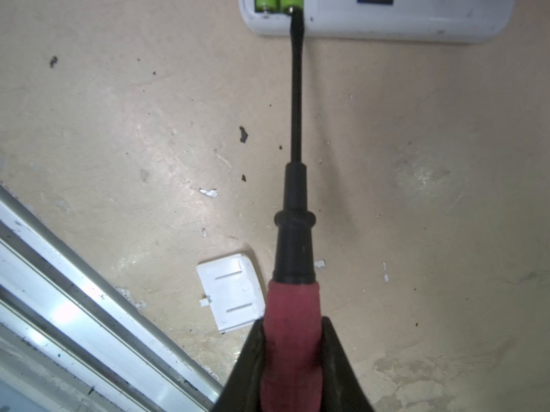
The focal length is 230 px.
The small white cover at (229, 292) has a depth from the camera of 152 mm.
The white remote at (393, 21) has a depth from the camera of 104 mm.
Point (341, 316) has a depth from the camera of 166 mm.
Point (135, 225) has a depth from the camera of 140 mm.
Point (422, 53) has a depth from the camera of 121 mm.
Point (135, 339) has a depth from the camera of 165 mm.
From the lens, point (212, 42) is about 116 mm away.
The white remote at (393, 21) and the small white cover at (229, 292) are 164 mm apart.
